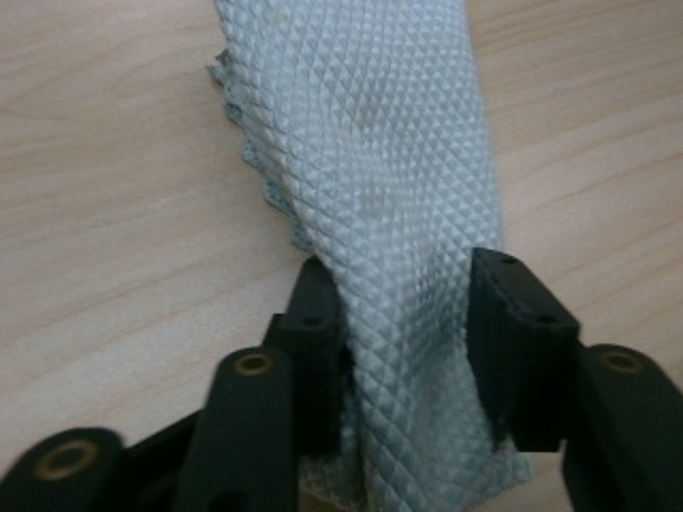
(1) Give the pixel coordinates of the pale cloth.
Solution: (389, 193)
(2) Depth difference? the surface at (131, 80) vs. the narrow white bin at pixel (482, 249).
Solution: can't see any narrow white bin
